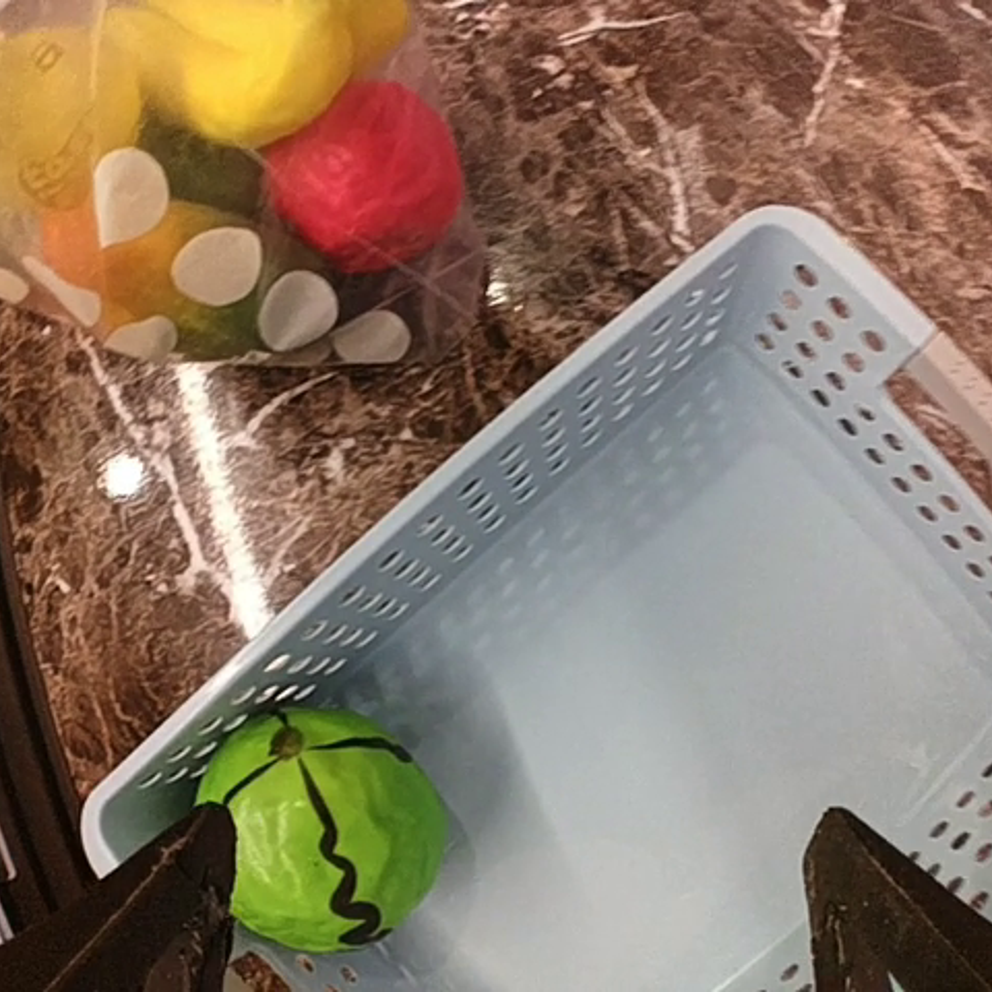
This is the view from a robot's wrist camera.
Relative to the green round plastic toy, is steering to the right a move away from or toward it?
[a] away from [b] toward
a
If each object's y is its pixel distance from the top edge of the image, which is nearer zero, the green round plastic toy or the red ball?
[a] the green round plastic toy [b] the red ball
b
Is the green round plastic toy more or less of a hazard to an arm working on the left side of the view than to one on the right?
[a] less [b] more
b
